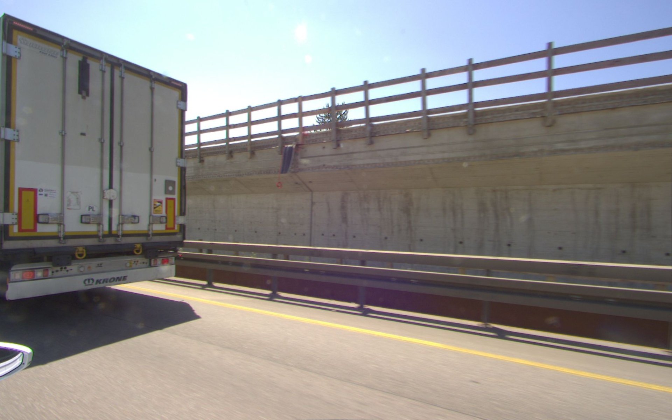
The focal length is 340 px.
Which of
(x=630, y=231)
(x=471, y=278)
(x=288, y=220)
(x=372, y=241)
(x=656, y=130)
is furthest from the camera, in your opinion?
(x=288, y=220)

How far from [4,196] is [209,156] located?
9191mm

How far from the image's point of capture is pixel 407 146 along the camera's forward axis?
913 cm

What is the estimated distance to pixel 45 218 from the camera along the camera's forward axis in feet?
14.4

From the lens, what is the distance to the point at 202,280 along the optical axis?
9.04m

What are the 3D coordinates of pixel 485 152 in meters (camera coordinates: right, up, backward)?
(3.54, 1.46, -8.18)

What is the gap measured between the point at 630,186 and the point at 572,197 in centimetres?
109

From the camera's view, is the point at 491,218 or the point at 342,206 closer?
the point at 491,218

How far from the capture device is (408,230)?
10.3 metres

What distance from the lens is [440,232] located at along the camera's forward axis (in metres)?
9.82

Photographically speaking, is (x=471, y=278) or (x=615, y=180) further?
(x=471, y=278)

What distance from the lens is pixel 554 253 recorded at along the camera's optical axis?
8424 millimetres

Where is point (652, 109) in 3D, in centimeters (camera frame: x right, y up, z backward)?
(614, 199, -667)

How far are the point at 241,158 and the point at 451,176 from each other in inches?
286

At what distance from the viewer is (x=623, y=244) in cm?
776

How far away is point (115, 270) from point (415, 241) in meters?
7.56

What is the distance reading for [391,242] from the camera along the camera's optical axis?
34.7 ft

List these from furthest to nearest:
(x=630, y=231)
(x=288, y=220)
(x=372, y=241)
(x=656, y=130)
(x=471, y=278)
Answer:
(x=288, y=220) → (x=372, y=241) → (x=471, y=278) → (x=630, y=231) → (x=656, y=130)

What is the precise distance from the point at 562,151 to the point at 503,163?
1.18 metres

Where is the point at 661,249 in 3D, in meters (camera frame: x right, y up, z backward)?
(7.02, -0.68, -7.42)

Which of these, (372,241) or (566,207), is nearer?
(566,207)

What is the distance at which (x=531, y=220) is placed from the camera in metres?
8.65

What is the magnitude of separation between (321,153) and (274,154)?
6.13 ft
